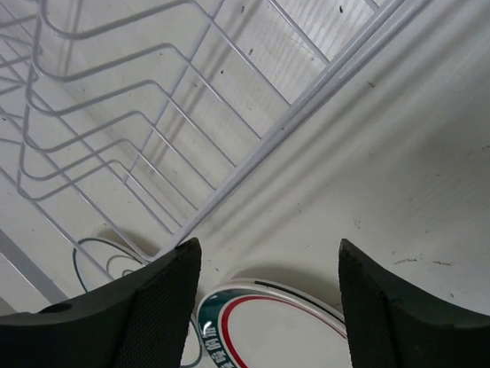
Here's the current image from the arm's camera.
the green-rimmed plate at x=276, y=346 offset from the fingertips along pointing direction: 2.5 centimetres
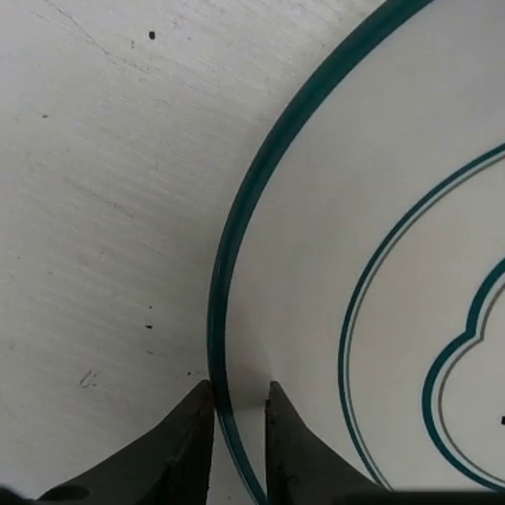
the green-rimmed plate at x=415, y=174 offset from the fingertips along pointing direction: 3.0 centimetres
